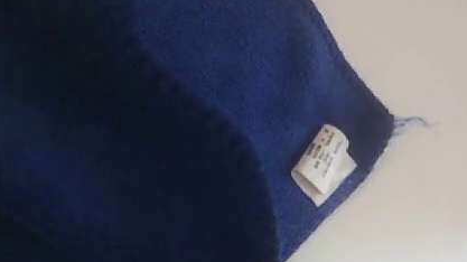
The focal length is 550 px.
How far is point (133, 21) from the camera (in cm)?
16.9
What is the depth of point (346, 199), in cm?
21.0
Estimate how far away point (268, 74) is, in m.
0.20
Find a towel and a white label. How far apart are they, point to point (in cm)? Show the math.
Towel: pixel (71, 202), depth ≈ 15.0 cm
White label: pixel (324, 160), depth ≈ 20.0 cm
Gap across the image ≈ 7.4 cm
Depth gap = 20.0 - 15.0 = 5.0 cm
Distance = √(gap across the image² + depth gap²) = √(7.4² + 5.0²) = 8.9 cm
